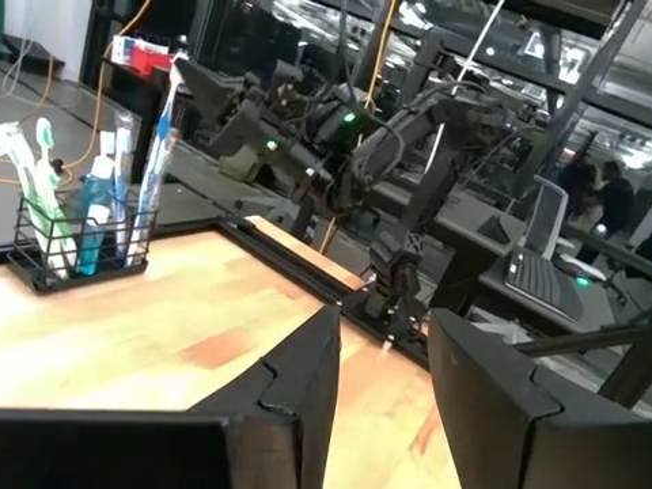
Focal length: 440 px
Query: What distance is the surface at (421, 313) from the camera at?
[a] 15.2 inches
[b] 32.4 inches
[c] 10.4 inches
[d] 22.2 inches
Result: [b]
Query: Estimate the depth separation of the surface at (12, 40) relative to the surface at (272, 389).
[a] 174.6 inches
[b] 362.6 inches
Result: [a]
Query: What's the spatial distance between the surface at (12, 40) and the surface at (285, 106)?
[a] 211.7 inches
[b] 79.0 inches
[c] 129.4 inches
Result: [a]
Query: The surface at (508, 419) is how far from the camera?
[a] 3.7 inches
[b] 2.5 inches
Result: [b]
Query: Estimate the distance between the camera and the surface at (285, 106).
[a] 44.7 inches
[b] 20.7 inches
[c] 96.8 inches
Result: [b]
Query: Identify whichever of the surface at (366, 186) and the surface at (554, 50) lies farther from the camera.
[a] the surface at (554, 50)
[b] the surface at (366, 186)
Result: [a]
